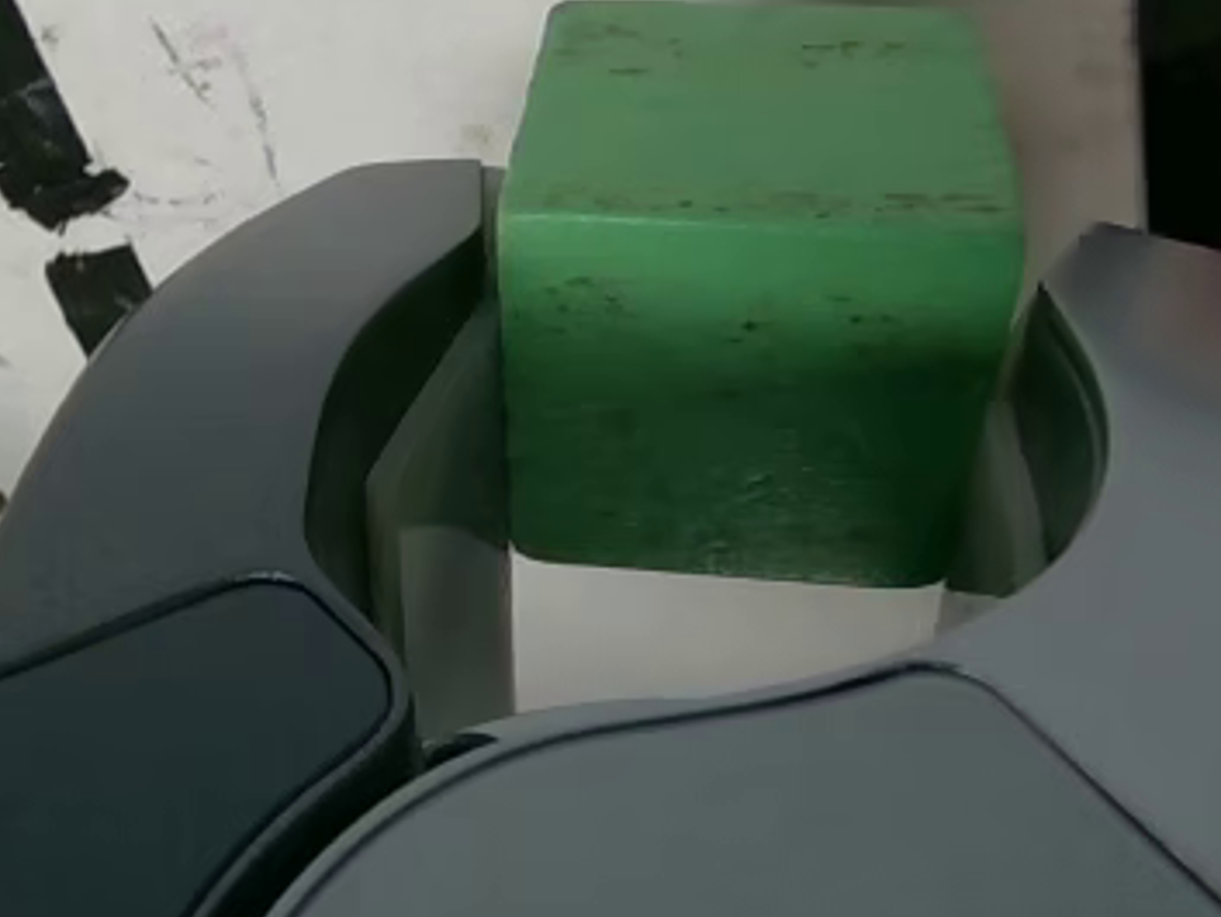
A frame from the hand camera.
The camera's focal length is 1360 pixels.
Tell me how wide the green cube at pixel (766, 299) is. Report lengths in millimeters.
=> approx. 38 mm
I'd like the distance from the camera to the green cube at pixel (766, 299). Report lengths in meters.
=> approx. 0.098 m
